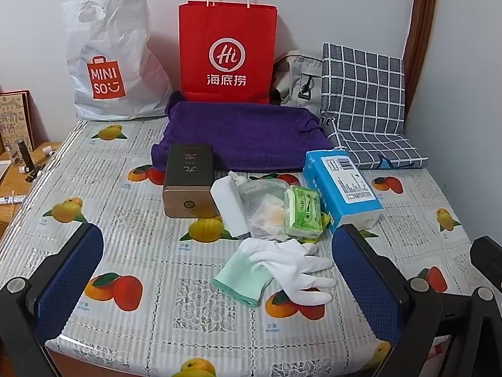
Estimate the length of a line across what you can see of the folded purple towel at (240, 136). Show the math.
Real span: about 36.0 cm
Edges: (162, 136), (327, 137)
Span in the image = sqrt((327 - 162)^2 + (137 - 136)^2) = 165 px
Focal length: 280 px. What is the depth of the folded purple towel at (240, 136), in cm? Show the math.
Depth = focal length * real span / span in the image = 280 * 36.0 / 165 = 61.1 cm
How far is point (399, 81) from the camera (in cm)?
62.1
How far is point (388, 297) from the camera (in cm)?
6.3
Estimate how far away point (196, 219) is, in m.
0.43
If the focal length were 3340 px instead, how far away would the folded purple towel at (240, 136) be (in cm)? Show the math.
Depth = focal length * real span / span in the image = 3340 * 36.0 / 165 = 728.7 cm
